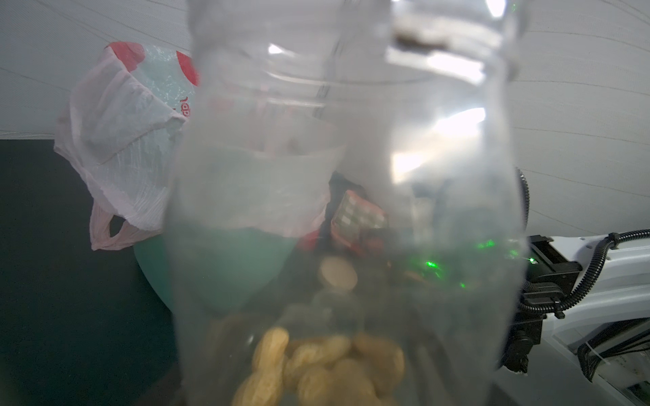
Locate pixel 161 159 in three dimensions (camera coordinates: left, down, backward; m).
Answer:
(0.114, -0.024, -0.163)

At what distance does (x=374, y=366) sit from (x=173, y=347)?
30.1 cm

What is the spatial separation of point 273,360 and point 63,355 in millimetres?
312

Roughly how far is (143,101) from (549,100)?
76.9 centimetres

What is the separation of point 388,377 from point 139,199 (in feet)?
0.64

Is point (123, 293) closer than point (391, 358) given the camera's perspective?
No

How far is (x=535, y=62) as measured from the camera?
53.1cm

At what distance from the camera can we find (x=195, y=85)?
0.966ft

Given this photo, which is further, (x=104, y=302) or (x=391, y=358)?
(x=104, y=302)

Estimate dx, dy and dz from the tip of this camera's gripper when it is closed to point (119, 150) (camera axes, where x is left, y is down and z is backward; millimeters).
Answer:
(147, -81, -70)

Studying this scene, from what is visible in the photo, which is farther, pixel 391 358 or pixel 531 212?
pixel 531 212

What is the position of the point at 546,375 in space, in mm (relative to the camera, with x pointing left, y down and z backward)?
(-473, 353, -477)

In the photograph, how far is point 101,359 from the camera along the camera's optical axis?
239 mm

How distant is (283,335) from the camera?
10.1cm

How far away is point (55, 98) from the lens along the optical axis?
0.42m

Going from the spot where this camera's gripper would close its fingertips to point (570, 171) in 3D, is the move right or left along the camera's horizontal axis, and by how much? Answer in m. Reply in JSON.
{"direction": "right", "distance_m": 0.583}

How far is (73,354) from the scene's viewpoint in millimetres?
234

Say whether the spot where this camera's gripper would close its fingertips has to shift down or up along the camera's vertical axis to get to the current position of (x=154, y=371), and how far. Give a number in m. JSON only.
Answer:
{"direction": "down", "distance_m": 0.128}

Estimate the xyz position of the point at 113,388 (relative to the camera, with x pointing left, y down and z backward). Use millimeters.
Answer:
(207, 180, -227)

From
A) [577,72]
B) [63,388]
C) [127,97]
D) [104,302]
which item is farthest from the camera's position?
[577,72]

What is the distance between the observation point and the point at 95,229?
0.810 feet

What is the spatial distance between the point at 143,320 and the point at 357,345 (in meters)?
0.28

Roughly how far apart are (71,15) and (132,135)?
0.43 meters

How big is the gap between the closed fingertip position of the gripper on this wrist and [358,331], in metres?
0.14

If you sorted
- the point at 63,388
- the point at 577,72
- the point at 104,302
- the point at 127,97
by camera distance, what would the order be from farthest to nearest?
the point at 577,72 → the point at 104,302 → the point at 63,388 → the point at 127,97

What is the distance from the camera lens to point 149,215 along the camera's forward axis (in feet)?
0.56

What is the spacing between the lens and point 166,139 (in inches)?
6.18
